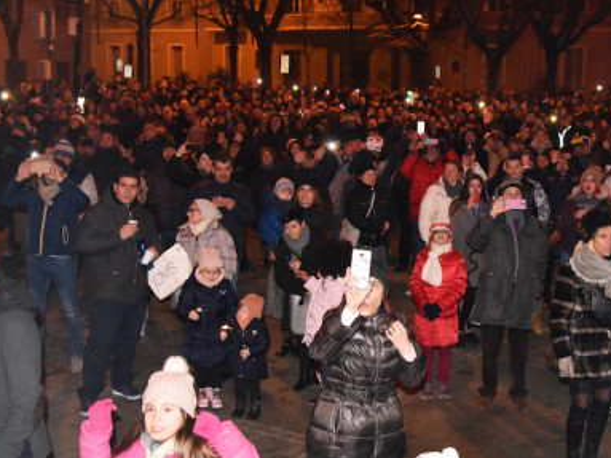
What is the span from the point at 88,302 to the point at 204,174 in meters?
3.50

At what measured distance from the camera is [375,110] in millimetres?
23217

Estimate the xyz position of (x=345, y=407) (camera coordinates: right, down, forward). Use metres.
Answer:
(0.19, 0.83, 4.52)

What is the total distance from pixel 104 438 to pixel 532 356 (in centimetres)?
593

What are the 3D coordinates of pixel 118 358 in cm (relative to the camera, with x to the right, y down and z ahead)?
(-148, 102, 780)

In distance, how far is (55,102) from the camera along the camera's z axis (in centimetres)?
2105

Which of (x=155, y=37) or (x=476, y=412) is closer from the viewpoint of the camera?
(x=476, y=412)

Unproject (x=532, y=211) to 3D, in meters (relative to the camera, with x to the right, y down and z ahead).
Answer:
(2.09, -0.16, 8.81)

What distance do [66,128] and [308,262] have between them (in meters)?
9.19

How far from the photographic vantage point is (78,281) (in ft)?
39.3

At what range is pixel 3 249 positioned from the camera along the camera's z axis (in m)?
13.6

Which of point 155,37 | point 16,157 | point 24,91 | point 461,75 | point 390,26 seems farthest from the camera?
point 155,37

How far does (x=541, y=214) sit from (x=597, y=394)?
3.06 m

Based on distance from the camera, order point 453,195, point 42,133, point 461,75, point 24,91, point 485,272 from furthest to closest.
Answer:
point 461,75
point 24,91
point 42,133
point 453,195
point 485,272

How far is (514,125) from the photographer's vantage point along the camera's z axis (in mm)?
19884

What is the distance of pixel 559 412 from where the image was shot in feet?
25.3

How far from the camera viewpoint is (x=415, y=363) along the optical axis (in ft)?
14.9

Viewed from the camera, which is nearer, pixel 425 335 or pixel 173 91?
pixel 425 335

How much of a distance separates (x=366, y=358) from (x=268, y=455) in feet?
8.54

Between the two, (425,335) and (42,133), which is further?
(42,133)

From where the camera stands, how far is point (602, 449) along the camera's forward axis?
6905 mm

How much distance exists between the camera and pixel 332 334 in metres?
4.51

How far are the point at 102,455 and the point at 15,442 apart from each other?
1.85ft
